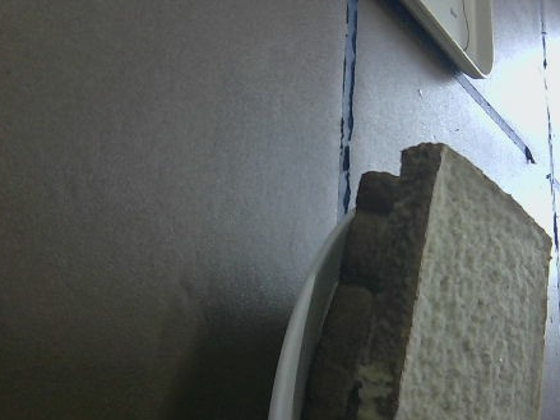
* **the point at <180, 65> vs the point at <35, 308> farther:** The point at <180, 65>
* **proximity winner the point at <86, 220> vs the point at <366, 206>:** The point at <86, 220>
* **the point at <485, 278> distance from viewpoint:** 205 mm
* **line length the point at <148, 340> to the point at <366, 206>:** 82 mm
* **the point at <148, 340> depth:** 173 mm
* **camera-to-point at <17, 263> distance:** 146 mm
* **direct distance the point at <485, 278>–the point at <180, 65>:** 127 mm
